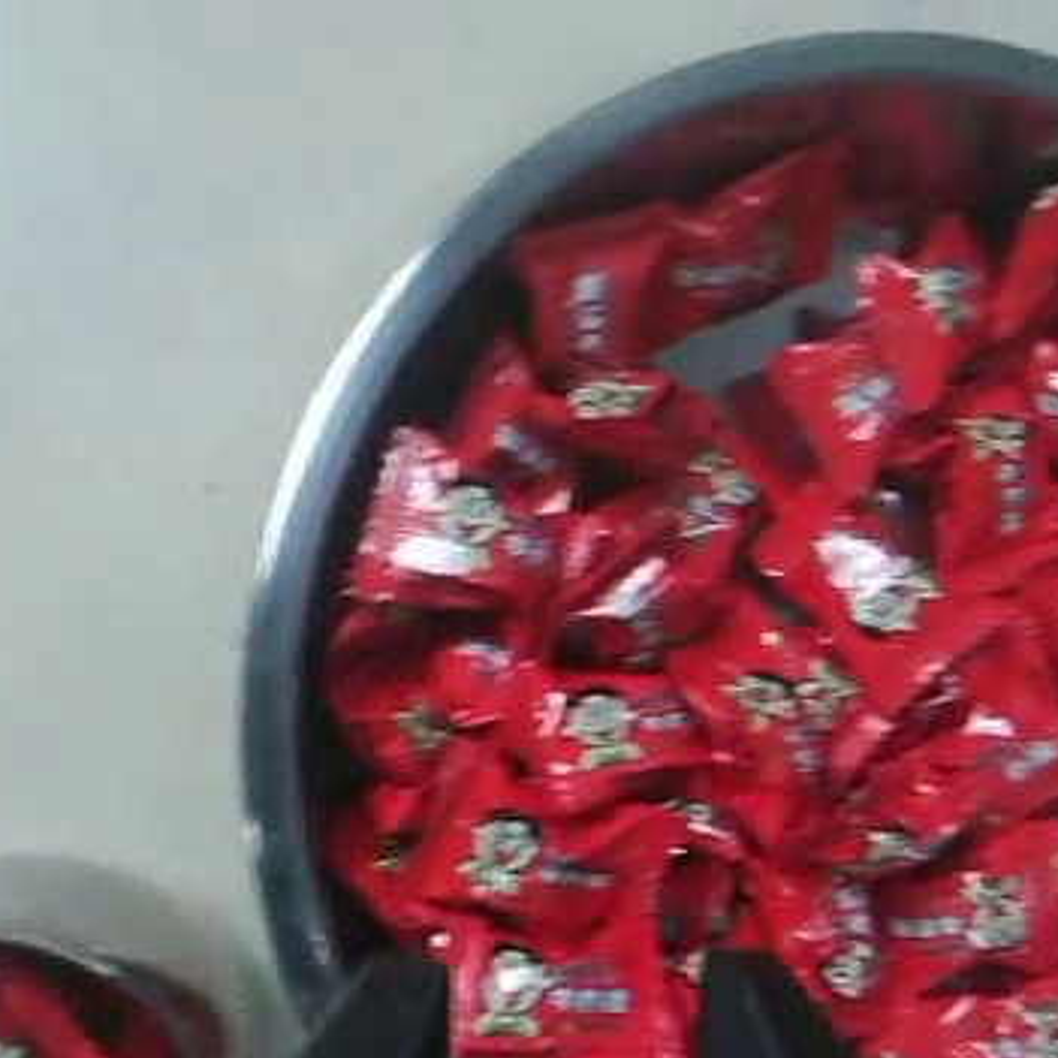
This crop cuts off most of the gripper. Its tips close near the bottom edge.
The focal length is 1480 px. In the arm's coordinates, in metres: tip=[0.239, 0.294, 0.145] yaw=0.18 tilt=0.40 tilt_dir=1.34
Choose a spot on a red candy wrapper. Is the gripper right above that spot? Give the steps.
Red candy wrapper: at (586, 272)
Spot straight below the gripper: (434, 855)
Gap right in the picture ≈ 0.025 m
Gap up in the picture ≈ 0.101 m
Picture right, in the arm's axes = (cos(yaw), sin(yaw)) = (cos(0.18), sin(0.18)) = (0.984, 0.179)
Picture up, in the arm's axes = (-sin(yaw), cos(yaw)) = (-0.179, 0.984)
Move = gap right × picture right + gap up × picture up = 0.025 × (0.984, 0.179) + 0.101 × (-0.179, 0.984) = (0.007, 0.104) m
Target = tip + move = (0.239, 0.294) + (0.007, 0.104) = (0.246, 0.398) m
Distance to move = √(0.007² + 0.104²) = 0.104 m
Lined up (within 0.02 m)? 0.104 ≥ 0.02, so no
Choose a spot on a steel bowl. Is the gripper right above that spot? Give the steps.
Steel bowl: at (1029, 119)
Spot straight below the gripper: (434, 855)
Gap right in the picture ≈ 0.106 m
Gap up in the picture ≈ 0.134 m
Picture right, in the arm's axes = (cos(yaw), sin(yaw)) = (cos(0.18), sin(0.18)) = (0.984, 0.179)
Picture up, in the arm's axes = (-sin(yaw), cos(yaw)) = (-0.179, 0.984)
Move = gap right × picture right + gap up × picture up = 0.106 × (0.984, 0.179) + 0.134 × (-0.179, 0.984) = (0.080, 0.151) m
Target = tip + move = (0.239, 0.294) + (0.080, 0.151) = (0.319, 0.445) m
Distance to move = √(0.080² + 0.151²) = 0.171 m
Lined up (within 0.02 m)? 0.171 ≥ 0.02, so no
